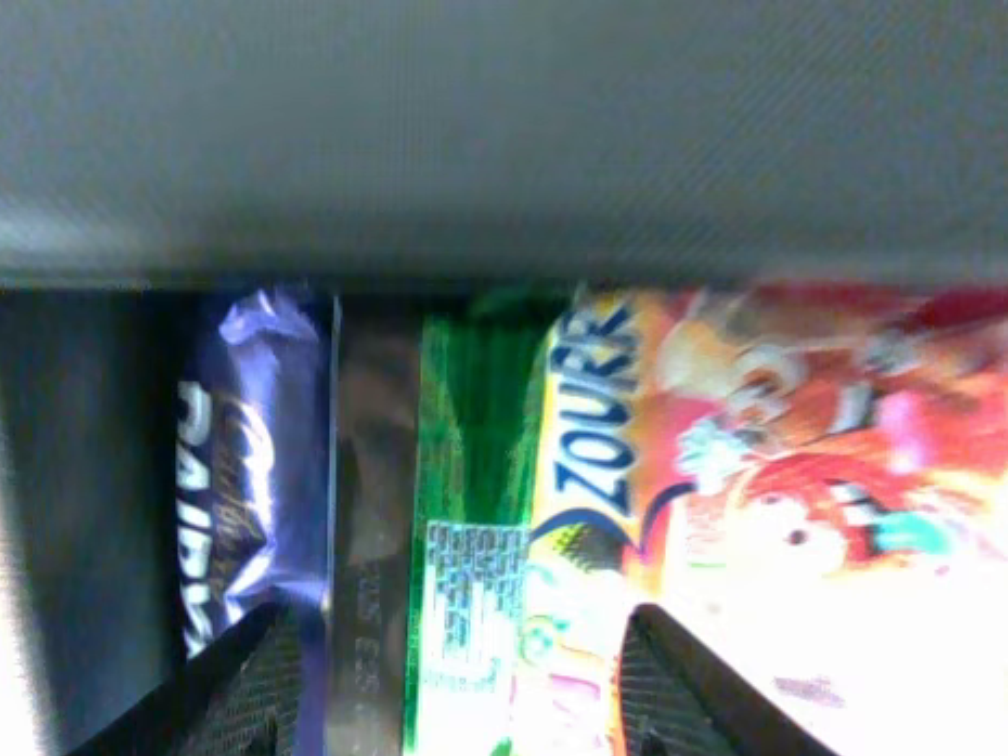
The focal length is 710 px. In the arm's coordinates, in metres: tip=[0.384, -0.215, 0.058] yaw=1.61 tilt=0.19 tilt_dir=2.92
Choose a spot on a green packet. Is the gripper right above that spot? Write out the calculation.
Green packet: pixel (482, 540)
Going straight down, the gripper lands at: (445, 597)
Gap right in the picture ≈ 0.006 m
Gap up in the picture ≈ 0.008 m
Picture right, in the arm's axes = (cos(yaw), sin(yaw)) = (cos(1.61), sin(1.61)) = (-0.039, 0.999)
Picture up, in the arm's axes = (-sin(yaw), cos(yaw)) = (-0.999, -0.039)
Move = gap right × picture right + gap up × picture up = 0.006 × (-0.039, 0.999) + 0.008 × (-0.999, -0.039) = (-0.008, 0.006) m
Target = tip + move = (0.384, -0.215) + (-0.008, 0.006) = (0.376, -0.209) m
Distance to move = √((-0.008)² + 0.006²) = 0.010 m
Lined up (within 0.02 m)? 0.010 < 0.02, so yes
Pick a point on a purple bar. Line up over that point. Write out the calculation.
Purple bar: pixel (243, 477)
Going straight down, the gripper lands at: (445, 597)
Gap right in the picture ≈ -0.028 m
Gap up in the picture ≈ 0.018 m
Picture right, in the arm's axes = (cos(yaw), sin(yaw)) = (cos(1.61), sin(1.61)) = (-0.039, 0.999)
Picture up, in the arm's axes = (-sin(yaw), cos(yaw)) = (-0.999, -0.039)
Move = gap right × picture right + gap up × picture up = -0.028 × (-0.039, 0.999) + 0.018 × (-0.999, -0.039) = (-0.017, -0.029) m
Target = tip + move = (0.384, -0.215) + (-0.017, -0.029) = (0.367, -0.244) m
Distance to move = √((-0.017)² + (-0.029)²) = 0.034 m
Already lined up (within 0.02 m)? 0.034 ≥ 0.02, so no
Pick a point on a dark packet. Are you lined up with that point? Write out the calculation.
Dark packet: pixel (369, 540)
Going straight down, the gripper lands at: (445, 597)
Gap right in the picture ≈ -0.011 m
Gap up in the picture ≈ 0.009 m
Picture right, in the arm's axes = (cos(yaw), sin(yaw)) = (cos(1.61), sin(1.61)) = (-0.039, 0.999)
Picture up, in the arm's axes = (-sin(yaw), cos(yaw)) = (-0.999, -0.039)
Move = gap right × picture right + gap up × picture up = -0.011 × (-0.039, 0.999) + 0.009 × (-0.999, -0.039) = (-0.009, -0.011) m
Target = tip + move = (0.384, -0.215) + (-0.009, -0.011) = (0.375, -0.226) m
Distance to move = √((-0.009)² + (-0.011)²) = 0.014 m
Lined up (within 0.02 m)? 0.014 < 0.02, so yes
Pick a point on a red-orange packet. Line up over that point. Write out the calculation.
Red-orange packet: pixel (840, 499)
Going straight down, the gripper lands at: (445, 597)
Gap right in the picture ≈ 0.058 m
Gap up in the picture ≈ 0.016 m
Picture right, in the arm's axes = (cos(yaw), sin(yaw)) = (cos(1.61), sin(1.61)) = (-0.039, 0.999)
Picture up, in the arm's axes = (-sin(yaw), cos(yaw)) = (-0.999, -0.039)
Move = gap right × picture right + gap up × picture up = 0.058 × (-0.039, 0.999) + 0.016 × (-0.999, -0.039) = (-0.018, 0.057) m
Target = tip + move = (0.384, -0.215) + (-0.018, 0.057) = (0.366, -0.158) m
Distance to move = √((-0.018)² + 0.057²) = 0.060 m
Already lined up (within 0.02 m)? 0.060 ≥ 0.02, so no
